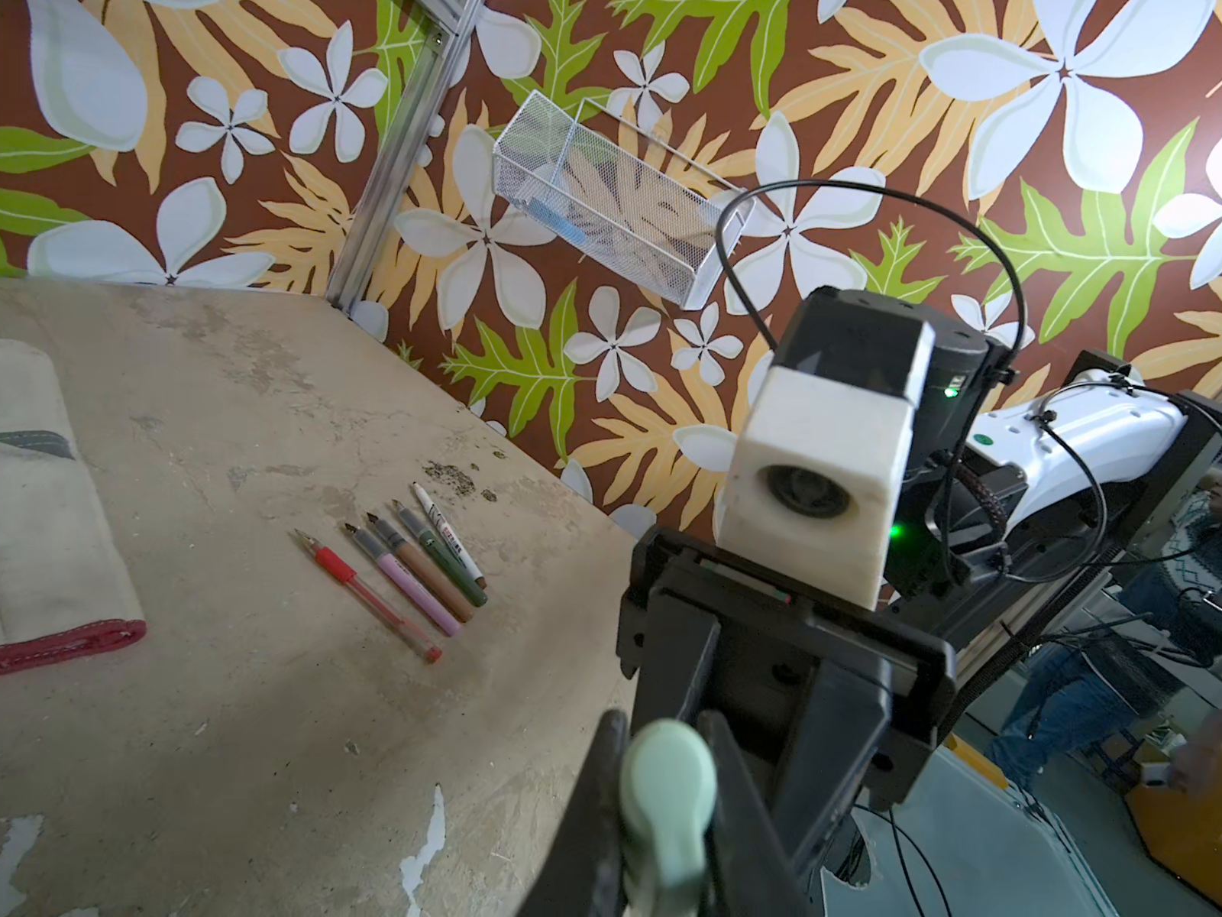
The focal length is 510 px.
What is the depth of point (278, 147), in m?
0.573
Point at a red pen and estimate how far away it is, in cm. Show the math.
Pixel: (324, 555)
Edge pixels: (294, 530), (439, 658)
Span in the image = sqrt((439 - 294)^2 + (658 - 530)^2) = 193 px
True span: about 13.8 cm
Distance = focal length * true span / span in the image = 510 * 13.8 / 193 = 36.5 cm
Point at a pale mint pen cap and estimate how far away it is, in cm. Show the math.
Pixel: (670, 785)
Edge pixels: (622, 818), (711, 818)
Span in the image = 711 - 622 = 89 px
True span: about 1.1 cm
Distance = focal length * true span / span in the image = 510 * 1.1 / 89 = 6.3 cm
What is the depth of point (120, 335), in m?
0.428
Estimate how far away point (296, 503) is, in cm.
39.9
